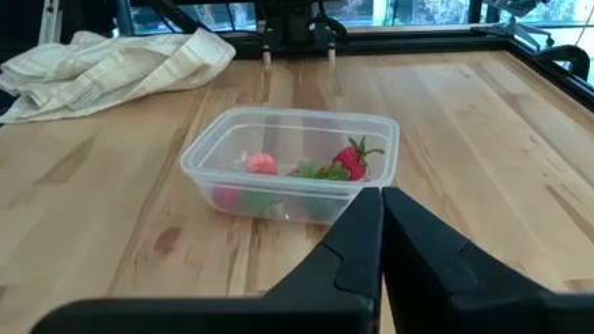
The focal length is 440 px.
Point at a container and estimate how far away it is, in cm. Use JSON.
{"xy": [302, 136], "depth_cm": 43.5}
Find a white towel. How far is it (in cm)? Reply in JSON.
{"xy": [70, 80], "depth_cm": 56.2}
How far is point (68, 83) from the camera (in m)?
0.543
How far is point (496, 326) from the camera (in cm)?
4.4
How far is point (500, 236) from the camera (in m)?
0.346
